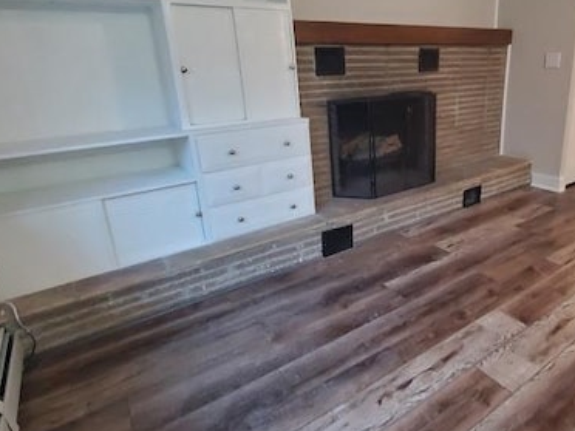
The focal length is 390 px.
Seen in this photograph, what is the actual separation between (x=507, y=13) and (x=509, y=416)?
10.8ft

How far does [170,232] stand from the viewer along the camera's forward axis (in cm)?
223

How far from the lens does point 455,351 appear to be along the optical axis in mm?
1552

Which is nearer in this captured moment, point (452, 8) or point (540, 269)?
point (540, 269)

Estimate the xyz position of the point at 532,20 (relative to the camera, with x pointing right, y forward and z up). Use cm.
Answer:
(209, 287, 167)

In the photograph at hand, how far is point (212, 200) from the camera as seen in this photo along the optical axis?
2243 mm

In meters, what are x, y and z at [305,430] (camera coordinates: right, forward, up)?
(0.08, 1.37, -0.69)

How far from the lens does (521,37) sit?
9.81 feet

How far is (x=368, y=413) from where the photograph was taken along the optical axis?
1372mm

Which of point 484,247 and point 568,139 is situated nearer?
point 484,247

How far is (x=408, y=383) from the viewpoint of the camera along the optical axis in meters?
1.45

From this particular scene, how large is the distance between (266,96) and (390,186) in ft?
3.75

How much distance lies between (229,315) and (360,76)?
1778 mm

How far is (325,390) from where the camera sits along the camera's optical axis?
1.50m

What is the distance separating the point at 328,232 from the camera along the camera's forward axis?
2.43 m

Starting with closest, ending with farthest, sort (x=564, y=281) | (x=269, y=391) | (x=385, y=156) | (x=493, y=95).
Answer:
(x=269, y=391)
(x=564, y=281)
(x=385, y=156)
(x=493, y=95)

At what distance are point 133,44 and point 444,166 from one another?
2.49 metres

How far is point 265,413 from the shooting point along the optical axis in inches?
57.7

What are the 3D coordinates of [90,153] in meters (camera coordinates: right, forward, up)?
(-0.99, 2.29, 0.35)

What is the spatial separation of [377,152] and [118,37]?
5.51 ft

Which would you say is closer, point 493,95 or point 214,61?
point 214,61

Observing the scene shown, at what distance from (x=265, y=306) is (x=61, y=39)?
64.3 inches

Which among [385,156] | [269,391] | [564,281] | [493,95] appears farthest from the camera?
[493,95]
